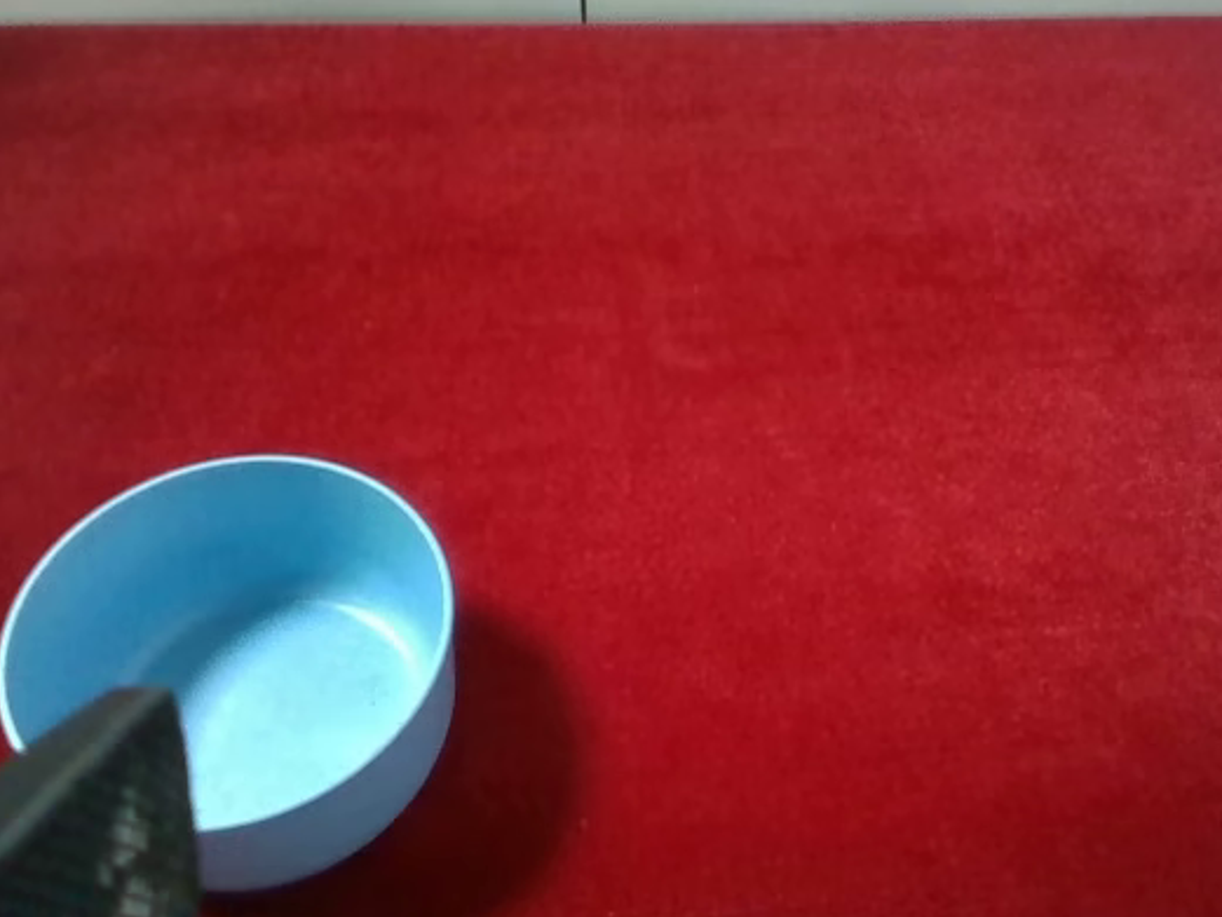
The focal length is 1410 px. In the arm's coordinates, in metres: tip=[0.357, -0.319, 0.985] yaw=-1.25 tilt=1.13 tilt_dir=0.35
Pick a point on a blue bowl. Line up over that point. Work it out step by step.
Blue bowl: at (228, 653)
Spot straight below the gripper: below the picture
Gap right in the picture ≈ -0.155 m
Gap up in the picture ≈ 0.174 m
Picture right, in the arm's axes = (cos(yaw), sin(yaw)) = (cos(-1.25), sin(-1.25)) = (0.315, -0.949)
Picture up, in the arm's axes = (-sin(yaw), cos(yaw)) = (0.949, 0.315)
Move = gap right × picture right + gap up × picture up = -0.155 × (0.315, -0.949) + 0.174 × (0.949, 0.315) = (0.116, 0.202) m
Goal = tip + move = (0.357, -0.319) + (0.116, 0.202) = (0.473, -0.117) m
Length of the move = √(0.116² + 0.202²) = 0.233 m
Lined up before the move (within 0.02 m)? 0.233 ≥ 0.02, so no
